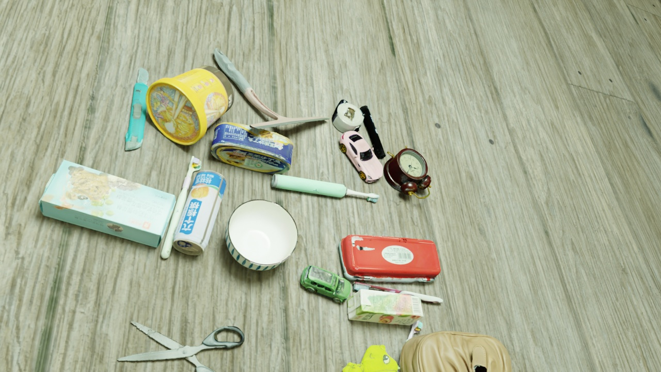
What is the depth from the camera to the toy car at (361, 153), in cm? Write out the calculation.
Opposite edges: (344, 132), (377, 180)
True size across the view ≈ 12.1 cm
Apparent size = √((377 − 344)² + (180 − 132)²) = 58 px
Focal length ≈ 470 px
Distance = focal length × true size / apparent size = 470 × 12.1 / 58 = 98.1 cm
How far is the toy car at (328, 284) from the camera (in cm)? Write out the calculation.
Opposite edges: (301, 274), (350, 294)
True size across the view ≈ 9.0 cm
Apparent size = √((350 − 301)² + (294 − 274)²) = 53 px
Distance = focal length × true size / apparent size = 470 × 9.0 / 53 = 79.8 cm
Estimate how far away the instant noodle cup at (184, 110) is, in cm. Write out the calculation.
Opposite edges: (146, 101), (233, 101)
True size across the view ≈ 15.5 cm
Apparent size = 233 − 146 = 87 px
Distance = focal length × true size / apparent size = 470 × 15.5 / 87 = 83.7 cm
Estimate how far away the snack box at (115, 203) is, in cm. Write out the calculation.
Opposite edges: (45, 186), (168, 224)
True size across the view ≈ 19.5 cm
Apparent size = √((168 − 45)² + (224 − 186)²) = 129 px
Distance = focal length × true size / apparent size = 470 × 19.5 / 129 = 71.0 cm
